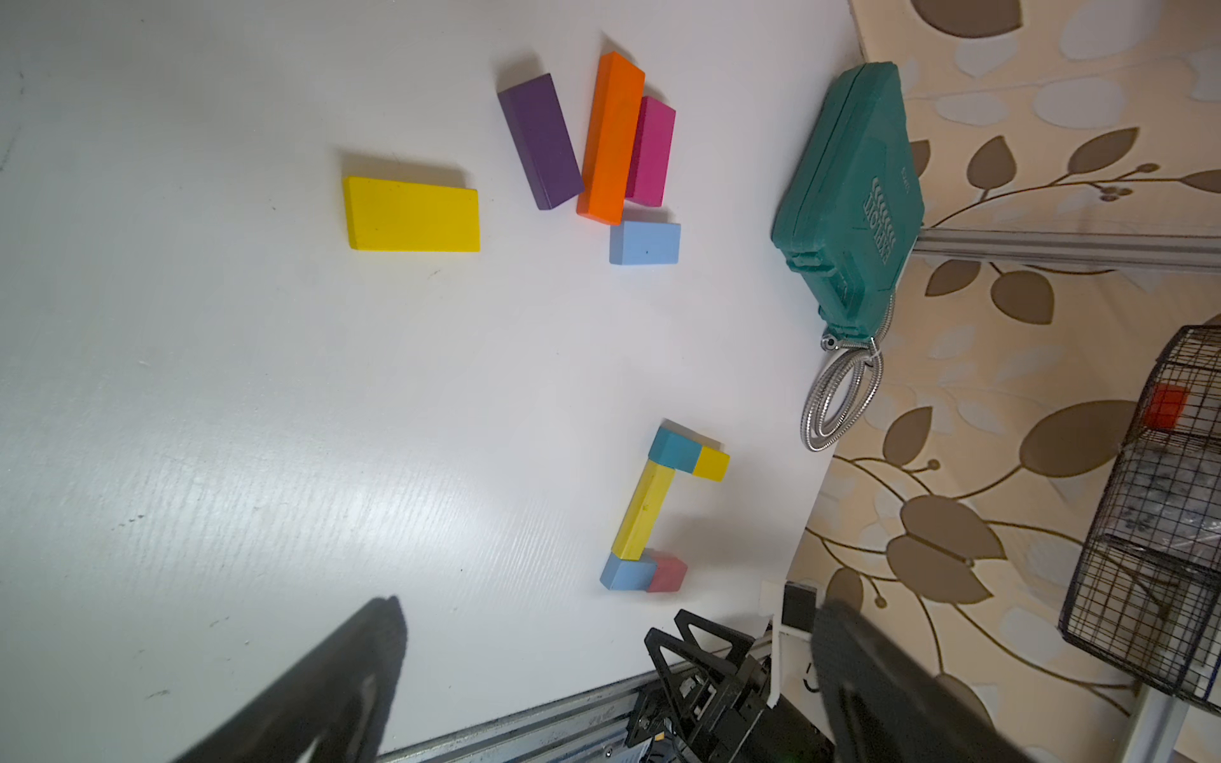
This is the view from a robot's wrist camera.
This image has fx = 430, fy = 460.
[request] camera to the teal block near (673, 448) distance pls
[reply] Around 15.5 inches.
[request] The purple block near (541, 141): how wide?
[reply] Approximately 1.2 inches.
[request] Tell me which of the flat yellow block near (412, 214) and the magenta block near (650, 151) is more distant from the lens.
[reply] The magenta block is deeper.
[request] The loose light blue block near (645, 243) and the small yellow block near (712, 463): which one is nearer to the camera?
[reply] Looks like the loose light blue block.
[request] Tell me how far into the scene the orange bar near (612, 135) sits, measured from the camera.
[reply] 10.5 inches or so.
